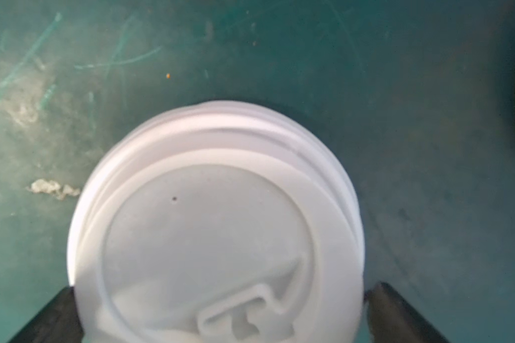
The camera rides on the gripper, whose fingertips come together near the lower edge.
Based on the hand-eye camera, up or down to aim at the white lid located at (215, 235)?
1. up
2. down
1.
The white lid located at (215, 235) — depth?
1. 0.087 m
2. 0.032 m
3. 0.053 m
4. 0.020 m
1.
